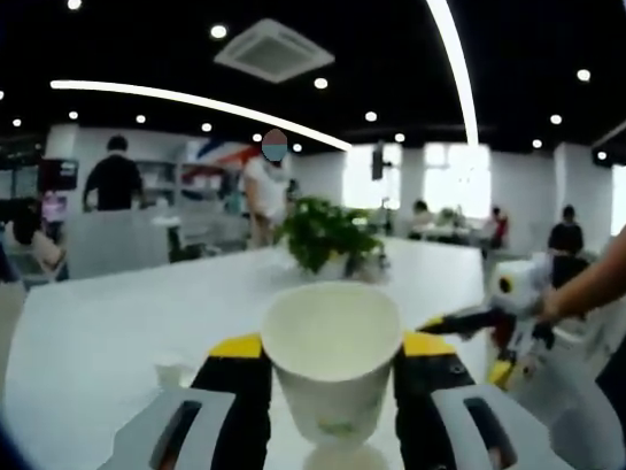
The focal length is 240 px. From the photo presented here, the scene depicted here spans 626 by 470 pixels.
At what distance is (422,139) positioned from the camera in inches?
205.84

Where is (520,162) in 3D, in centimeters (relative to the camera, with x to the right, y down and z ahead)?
(453.1, -157.1, 373.4)

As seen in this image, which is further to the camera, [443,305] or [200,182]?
[200,182]

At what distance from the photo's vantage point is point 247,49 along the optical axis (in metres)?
1.791

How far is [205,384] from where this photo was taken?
2.77 inches

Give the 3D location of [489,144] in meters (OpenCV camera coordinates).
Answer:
(3.974, -2.042, 4.183)

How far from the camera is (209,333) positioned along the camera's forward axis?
1.639 feet

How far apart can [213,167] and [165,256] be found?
3586 millimetres

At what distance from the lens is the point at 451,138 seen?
4.753m

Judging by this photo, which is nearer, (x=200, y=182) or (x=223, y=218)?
(x=223, y=218)

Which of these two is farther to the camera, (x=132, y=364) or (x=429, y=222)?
(x=429, y=222)

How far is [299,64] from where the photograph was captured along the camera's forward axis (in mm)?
2121

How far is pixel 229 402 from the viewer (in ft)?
0.198

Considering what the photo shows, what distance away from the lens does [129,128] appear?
3646 millimetres

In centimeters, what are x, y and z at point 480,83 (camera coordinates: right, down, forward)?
(241.5, -220.3, 241.3)

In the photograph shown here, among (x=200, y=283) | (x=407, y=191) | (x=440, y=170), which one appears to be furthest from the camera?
(x=407, y=191)

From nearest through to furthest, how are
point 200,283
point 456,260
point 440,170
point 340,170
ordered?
point 200,283 < point 456,260 < point 440,170 < point 340,170

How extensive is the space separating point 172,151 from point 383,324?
578.6cm

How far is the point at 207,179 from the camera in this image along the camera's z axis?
5295 millimetres

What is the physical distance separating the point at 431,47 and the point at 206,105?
132.73 inches

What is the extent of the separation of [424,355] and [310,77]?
13.470ft

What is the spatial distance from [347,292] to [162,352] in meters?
0.480

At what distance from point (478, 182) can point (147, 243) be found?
580.3 centimetres
